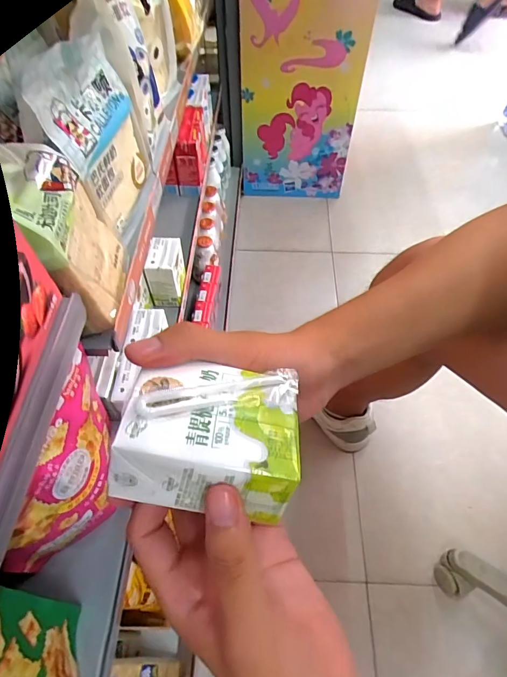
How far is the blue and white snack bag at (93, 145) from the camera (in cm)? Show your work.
Edge pixels: (36, 56), (122, 234)
Physical size ≈ 18.5 cm
Apparent size = √((122 − 36)² + (234 − 56)²) = 198 px
Focal length ≈ 400 px
Depth = focal length × physical size ÷ apparent size = 400 × 18.5 ÷ 198 = 37.4 cm
